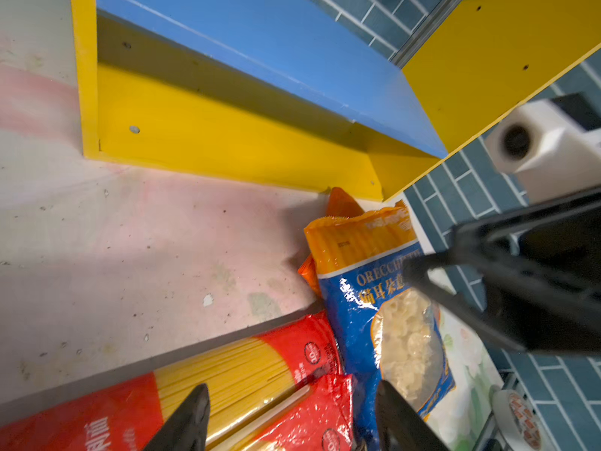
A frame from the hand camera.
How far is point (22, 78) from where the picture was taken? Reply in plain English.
In this image, the depth of point (22, 78) is roughly 24.4 centimetres.
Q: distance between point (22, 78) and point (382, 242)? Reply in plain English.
distance from point (22, 78) to point (382, 242) is roughly 39.8 centimetres
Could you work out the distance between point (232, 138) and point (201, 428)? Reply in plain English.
The estimated distance from point (201, 428) to point (232, 138) is 33.4 centimetres.
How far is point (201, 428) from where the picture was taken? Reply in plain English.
The distance between the lens and point (201, 428) is 7.6 centimetres.
